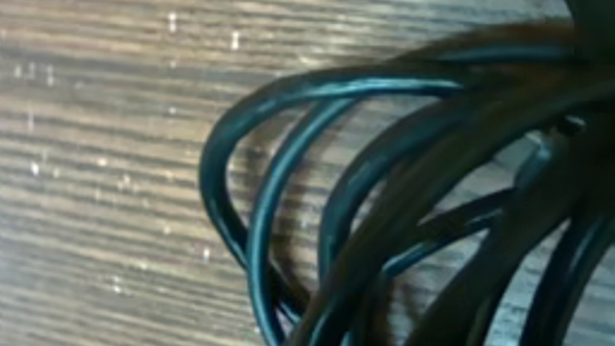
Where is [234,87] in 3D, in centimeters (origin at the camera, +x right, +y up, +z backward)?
(-1.2, 1.5, -14.8)

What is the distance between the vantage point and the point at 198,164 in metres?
0.16

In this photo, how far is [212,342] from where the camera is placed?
6.54 inches

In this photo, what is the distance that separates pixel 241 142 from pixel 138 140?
23 millimetres

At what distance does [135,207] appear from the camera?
0.542 feet

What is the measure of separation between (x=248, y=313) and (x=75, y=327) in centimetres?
4.5

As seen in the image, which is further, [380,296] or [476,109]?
[380,296]

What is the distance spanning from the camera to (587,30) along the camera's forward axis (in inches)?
3.60

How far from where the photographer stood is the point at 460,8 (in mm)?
125

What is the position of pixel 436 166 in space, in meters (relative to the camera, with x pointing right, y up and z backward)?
(0.016, 0.001, -0.095)

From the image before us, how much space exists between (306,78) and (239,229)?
34mm

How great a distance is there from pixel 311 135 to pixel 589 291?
5.5 cm

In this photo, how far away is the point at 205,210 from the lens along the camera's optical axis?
0.506 feet

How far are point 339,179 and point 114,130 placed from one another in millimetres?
48

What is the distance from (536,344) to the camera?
3.64 inches

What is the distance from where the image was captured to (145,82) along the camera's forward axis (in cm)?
15.6

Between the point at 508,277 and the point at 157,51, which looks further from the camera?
the point at 157,51

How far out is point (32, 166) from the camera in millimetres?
174

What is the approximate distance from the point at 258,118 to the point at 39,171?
56 millimetres

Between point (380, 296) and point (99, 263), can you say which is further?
point (99, 263)

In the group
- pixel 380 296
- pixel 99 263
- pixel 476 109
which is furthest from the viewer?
pixel 99 263

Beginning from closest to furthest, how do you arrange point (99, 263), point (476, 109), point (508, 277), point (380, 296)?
point (508, 277), point (476, 109), point (380, 296), point (99, 263)

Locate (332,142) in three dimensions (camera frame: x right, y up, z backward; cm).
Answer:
(0.5, 0.5, -14.2)
